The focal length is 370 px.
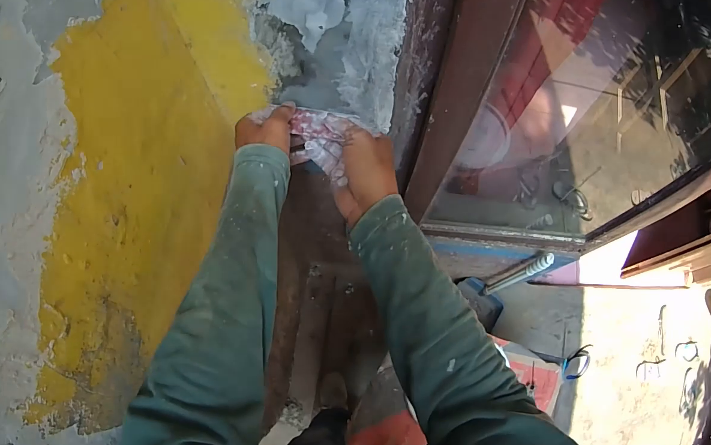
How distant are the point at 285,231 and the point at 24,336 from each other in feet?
2.598

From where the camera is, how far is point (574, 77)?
1.776m

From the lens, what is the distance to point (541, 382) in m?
0.903

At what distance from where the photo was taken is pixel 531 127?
5.189 feet

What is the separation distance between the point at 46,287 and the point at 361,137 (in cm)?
31.4

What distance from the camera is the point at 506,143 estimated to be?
1.108 meters

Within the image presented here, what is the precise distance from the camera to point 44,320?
17.8 cm

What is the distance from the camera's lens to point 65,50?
17.0 centimetres

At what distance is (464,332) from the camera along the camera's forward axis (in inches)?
12.84

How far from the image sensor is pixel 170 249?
1.204ft

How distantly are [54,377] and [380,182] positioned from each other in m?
0.331

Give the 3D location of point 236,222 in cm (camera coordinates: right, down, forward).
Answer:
(-10.8, 0.0, 32.7)

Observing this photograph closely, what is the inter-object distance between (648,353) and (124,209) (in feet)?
6.568

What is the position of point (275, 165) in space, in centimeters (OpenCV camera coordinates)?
(-7.8, -5.6, 35.2)

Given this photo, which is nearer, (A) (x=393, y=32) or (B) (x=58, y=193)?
(B) (x=58, y=193)

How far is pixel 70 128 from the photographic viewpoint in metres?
0.192

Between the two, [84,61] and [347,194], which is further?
[347,194]

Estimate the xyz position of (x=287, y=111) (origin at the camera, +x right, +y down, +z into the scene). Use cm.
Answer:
(-7.6, -12.5, 40.0)

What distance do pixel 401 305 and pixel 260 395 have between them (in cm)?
15.9

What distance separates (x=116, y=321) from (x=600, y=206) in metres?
1.836
